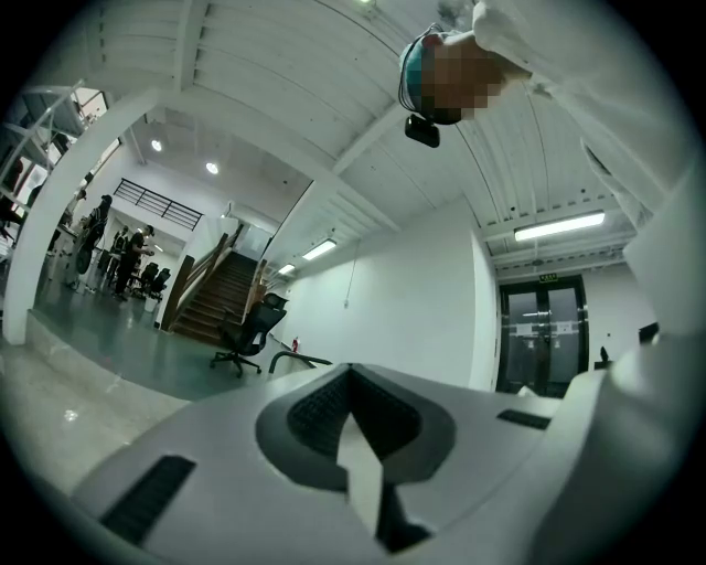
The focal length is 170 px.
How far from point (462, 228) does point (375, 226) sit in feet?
4.653

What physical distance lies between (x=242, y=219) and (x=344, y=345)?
6854 mm

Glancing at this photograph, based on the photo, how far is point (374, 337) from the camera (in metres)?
2.042

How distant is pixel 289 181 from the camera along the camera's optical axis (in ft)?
16.741

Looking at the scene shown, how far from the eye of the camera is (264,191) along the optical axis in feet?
18.310

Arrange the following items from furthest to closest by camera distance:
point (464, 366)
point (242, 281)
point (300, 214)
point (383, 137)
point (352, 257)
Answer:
point (242, 281)
point (352, 257)
point (300, 214)
point (383, 137)
point (464, 366)

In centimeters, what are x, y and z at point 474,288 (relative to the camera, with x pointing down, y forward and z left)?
(4.9, 131.3, -109.1)

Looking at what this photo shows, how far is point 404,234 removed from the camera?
2246mm

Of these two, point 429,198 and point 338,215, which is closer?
point 429,198

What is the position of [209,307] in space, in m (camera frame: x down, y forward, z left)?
(0.488, 2.723, 2.924)

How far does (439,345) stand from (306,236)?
309.1cm

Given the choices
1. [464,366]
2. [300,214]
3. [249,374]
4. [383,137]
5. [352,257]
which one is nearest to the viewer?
[464,366]

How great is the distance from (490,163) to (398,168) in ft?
3.179

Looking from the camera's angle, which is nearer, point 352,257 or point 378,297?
point 378,297

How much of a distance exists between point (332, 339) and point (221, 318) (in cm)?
229.0

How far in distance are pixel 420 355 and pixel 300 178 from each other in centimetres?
598.8

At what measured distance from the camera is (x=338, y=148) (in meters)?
1.470

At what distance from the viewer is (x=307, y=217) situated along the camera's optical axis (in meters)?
2.521

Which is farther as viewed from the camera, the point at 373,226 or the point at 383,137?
the point at 373,226

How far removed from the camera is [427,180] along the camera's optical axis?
1622 millimetres

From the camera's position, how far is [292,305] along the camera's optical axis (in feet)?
15.668

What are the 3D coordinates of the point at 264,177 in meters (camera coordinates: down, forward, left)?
(-3.827, 4.977, 3.230)

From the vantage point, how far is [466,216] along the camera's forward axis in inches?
62.20
